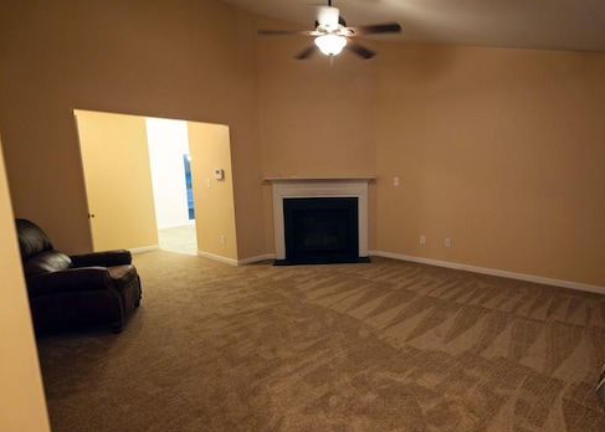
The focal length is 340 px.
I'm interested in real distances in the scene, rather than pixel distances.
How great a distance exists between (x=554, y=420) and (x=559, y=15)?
3106 millimetres

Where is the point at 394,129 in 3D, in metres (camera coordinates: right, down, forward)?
(1.44, -1.32, 5.27)

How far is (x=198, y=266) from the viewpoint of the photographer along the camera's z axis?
5.46 m

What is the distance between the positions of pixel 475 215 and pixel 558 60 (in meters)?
2.02

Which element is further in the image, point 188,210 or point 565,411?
point 188,210

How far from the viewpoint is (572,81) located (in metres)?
3.76

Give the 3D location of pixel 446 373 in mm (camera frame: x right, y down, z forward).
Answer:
(1045, 1135, 2338)

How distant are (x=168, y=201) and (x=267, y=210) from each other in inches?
178

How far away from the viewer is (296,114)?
5367 mm

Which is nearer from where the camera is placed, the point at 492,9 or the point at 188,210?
the point at 492,9

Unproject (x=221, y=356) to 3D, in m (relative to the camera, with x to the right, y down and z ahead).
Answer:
(-0.63, 1.13, 2.72)

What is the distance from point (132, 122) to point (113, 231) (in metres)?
1.91

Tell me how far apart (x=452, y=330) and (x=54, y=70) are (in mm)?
4540

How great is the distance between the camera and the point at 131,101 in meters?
4.13

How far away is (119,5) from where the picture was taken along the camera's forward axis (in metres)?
4.06

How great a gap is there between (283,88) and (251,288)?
304 cm

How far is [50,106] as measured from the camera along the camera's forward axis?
3600 millimetres

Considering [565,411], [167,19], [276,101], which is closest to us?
[565,411]

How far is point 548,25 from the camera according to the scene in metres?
3.09

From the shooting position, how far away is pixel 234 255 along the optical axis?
536cm

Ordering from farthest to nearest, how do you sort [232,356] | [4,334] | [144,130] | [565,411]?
[144,130]
[232,356]
[565,411]
[4,334]

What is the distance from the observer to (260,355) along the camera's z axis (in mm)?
2705

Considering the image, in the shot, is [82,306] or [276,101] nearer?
[82,306]
